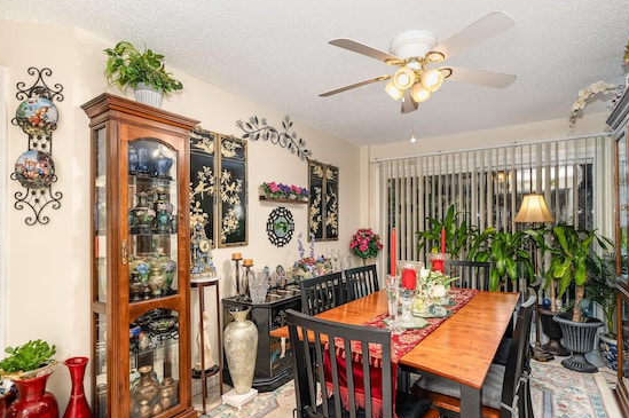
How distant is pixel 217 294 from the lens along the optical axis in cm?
277

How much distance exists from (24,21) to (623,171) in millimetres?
4168

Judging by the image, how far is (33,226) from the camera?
2.13m

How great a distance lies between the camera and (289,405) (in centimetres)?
256

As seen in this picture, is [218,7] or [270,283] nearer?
[218,7]

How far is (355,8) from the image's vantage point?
193 centimetres

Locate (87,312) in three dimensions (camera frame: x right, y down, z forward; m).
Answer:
(-1.42, 0.65, 2.19)

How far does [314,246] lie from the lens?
4248 millimetres

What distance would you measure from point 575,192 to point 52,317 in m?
4.93

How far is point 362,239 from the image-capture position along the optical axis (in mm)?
4777

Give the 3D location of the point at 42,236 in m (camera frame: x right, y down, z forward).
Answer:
(-1.65, 0.17, 2.14)

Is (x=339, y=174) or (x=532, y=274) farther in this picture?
(x=339, y=174)

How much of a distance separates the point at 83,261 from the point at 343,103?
2.57 m

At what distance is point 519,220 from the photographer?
3475 millimetres

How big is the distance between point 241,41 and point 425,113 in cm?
223

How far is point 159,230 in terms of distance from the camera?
232cm

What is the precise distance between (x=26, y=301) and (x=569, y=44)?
3848 mm

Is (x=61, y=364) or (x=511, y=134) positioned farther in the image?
(x=511, y=134)

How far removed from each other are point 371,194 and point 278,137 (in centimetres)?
201

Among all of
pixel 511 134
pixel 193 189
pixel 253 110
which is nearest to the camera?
pixel 193 189

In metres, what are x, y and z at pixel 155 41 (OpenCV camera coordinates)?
(-1.05, -1.11, 2.34)

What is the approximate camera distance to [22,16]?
2.11m

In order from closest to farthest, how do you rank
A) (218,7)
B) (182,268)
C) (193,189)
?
(218,7), (182,268), (193,189)
